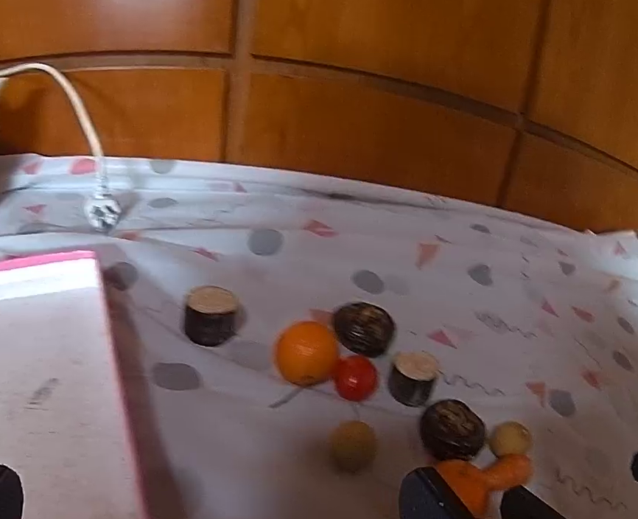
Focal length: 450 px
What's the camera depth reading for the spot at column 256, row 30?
Looks like 47 cm.
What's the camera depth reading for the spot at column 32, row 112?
Looks like 45 cm.
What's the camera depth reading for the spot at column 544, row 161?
Looks like 61 cm.
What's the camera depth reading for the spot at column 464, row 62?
Looks like 52 cm.
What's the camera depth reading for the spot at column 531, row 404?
Looks like 32 cm.
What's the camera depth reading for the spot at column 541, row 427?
Looks like 30 cm.
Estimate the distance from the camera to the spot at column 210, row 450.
Depth: 21 cm.
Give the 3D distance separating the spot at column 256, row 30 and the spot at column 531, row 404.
Straight line: 46 cm.
